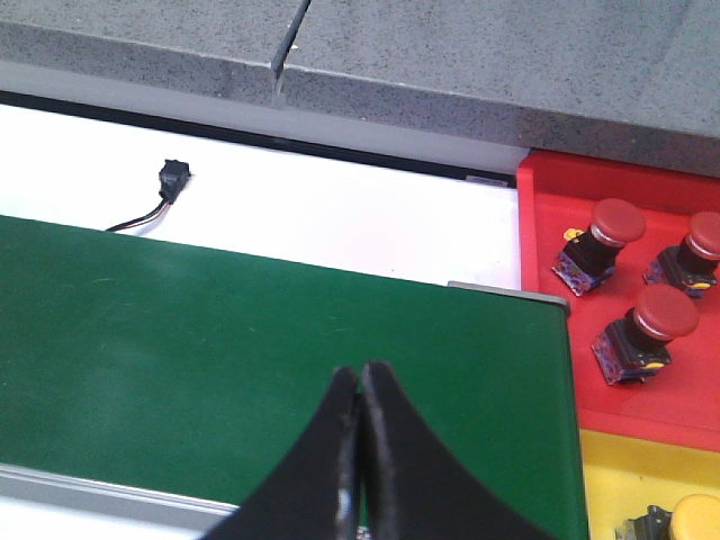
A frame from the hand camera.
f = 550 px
wrist-cam end effector alignment to the yellow tray located at (x=631, y=473): Right 0.171 metres and down 0.183 metres
forward gap from fingertips along the gripper's pointing direction to the small black connector located at (x=176, y=171): 0.373 metres
jaw tip to the red button located at (x=619, y=219) distance: 0.329 metres
